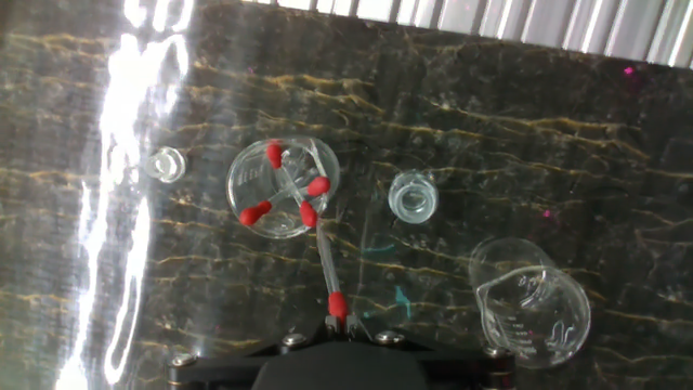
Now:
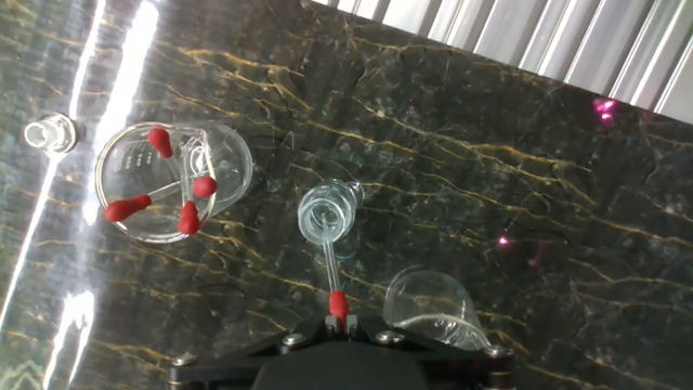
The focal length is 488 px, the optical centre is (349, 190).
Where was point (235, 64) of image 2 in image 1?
[314, 84]
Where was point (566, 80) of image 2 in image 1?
[608, 53]
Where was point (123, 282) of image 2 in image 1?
[239, 284]
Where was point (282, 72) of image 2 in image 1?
[355, 84]
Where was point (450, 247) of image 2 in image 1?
[523, 215]
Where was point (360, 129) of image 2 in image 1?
[428, 122]
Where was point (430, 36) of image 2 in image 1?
[482, 33]
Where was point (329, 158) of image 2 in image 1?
[404, 152]
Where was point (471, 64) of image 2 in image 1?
[522, 52]
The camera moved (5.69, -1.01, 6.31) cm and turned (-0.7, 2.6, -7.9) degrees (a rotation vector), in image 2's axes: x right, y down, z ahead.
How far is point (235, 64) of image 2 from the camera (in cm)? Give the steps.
Match in image 1: (314, 84)
Lens distortion: small
Without the rotation = (314, 84) rotated by (0.7, -2.6, 7.9) degrees = (307, 72)
Parallax in x = 307 - 235 = 72 px
Pixels from centre = 307 - 349 = -42 px
Depth = (focal length * move right - pixels from centre * move ahead) / parallax = (488 * 5.69 - (-42) * 6.31) / 72 = (2776.72 - (-265.02)) / 72 = 3041.74 / 72 = 42.2 cm
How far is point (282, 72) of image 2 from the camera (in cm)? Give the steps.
Match in image 1: (355, 84)
Lens distortion: small
Without the rotation = (355, 84) rotated by (0.7, -2.6, 7.9) degrees = (348, 78)
Parallax in x = 348 - 282 = 66 px
Pixels from centre = 348 - 349 = -1 px
Depth = (focal length * move right - pixels from centre * move ahead) / parallax = (488 * 5.69 - (-1) * 6.31) / 66 = (2776.72 - (-6.31)) / 66 = 2783.03 / 66 = 42.2 cm
